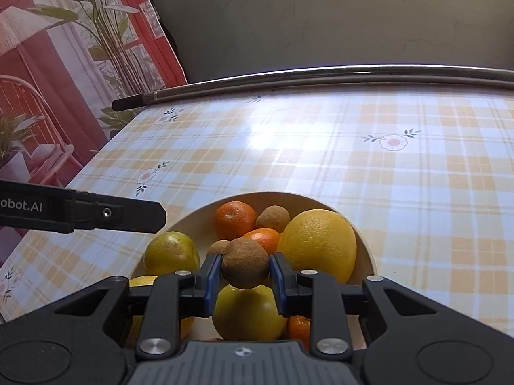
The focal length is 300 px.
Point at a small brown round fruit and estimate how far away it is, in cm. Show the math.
Position in the image: (244, 267)
Edge pixels: (245, 238), (245, 289)
Size in pixels = 289 - 238 = 51 px
Physical size: about 2.4 cm
Distance = focal length * physical size / size in pixels = 300 * 2.4 / 51 = 14.1 cm
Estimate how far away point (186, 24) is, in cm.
153.1
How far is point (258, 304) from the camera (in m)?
0.155
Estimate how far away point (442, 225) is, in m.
0.204
